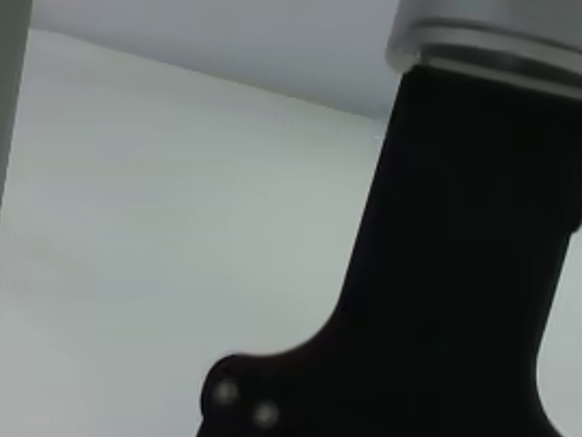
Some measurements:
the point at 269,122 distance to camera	77 cm
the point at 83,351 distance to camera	46 cm
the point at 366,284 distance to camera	27 cm
